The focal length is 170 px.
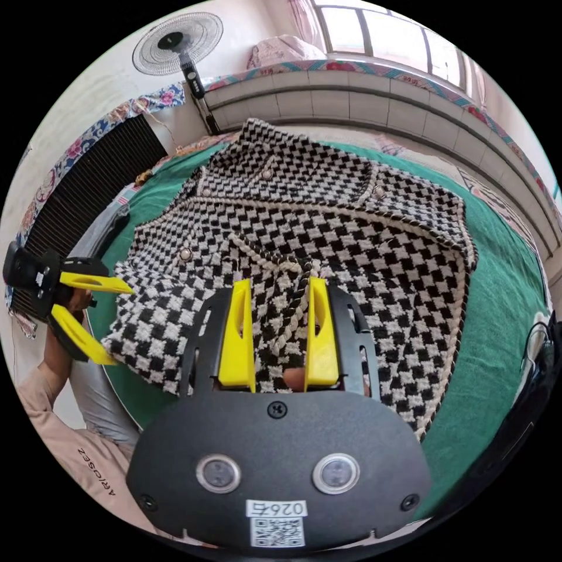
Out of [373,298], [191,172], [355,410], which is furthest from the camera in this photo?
[191,172]

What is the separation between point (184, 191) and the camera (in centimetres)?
34.4

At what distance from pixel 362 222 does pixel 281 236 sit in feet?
0.374

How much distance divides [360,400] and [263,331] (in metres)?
0.143

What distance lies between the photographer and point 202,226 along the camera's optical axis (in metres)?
0.269

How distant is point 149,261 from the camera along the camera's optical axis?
271 millimetres

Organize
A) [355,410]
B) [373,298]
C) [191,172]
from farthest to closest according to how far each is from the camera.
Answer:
[191,172]
[373,298]
[355,410]

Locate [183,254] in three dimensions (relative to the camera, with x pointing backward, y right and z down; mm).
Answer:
(-244, -165, -55)

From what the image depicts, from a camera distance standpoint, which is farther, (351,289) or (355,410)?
(351,289)

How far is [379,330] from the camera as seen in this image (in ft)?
0.531

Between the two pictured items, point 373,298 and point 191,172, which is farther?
point 191,172

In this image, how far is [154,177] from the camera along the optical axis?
540 mm

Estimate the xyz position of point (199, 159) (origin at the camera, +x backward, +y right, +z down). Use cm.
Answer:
(-45.6, -30.5, -47.2)

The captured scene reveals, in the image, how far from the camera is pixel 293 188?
0.888 ft

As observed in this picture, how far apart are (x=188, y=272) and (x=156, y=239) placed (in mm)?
172

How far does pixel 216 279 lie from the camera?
218mm

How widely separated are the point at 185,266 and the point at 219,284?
83 mm

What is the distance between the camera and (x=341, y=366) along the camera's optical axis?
0.214 ft

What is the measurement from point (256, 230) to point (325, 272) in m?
0.123

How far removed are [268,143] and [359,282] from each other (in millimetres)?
370

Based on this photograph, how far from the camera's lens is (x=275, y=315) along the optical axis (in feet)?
0.591

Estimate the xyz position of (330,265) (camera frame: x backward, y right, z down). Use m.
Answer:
(-0.203, 0.060, -0.029)
